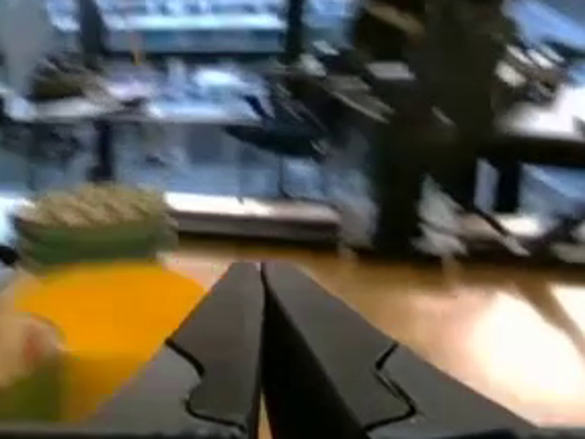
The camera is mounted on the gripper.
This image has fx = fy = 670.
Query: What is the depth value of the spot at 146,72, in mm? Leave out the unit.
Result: 3251
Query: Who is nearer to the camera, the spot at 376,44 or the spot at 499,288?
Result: spot at 376,44
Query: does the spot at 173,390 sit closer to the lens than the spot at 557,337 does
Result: yes
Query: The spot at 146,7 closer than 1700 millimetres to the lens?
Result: no
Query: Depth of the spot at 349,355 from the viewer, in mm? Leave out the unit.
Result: 73
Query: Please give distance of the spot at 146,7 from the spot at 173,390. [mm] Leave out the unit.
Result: 3371
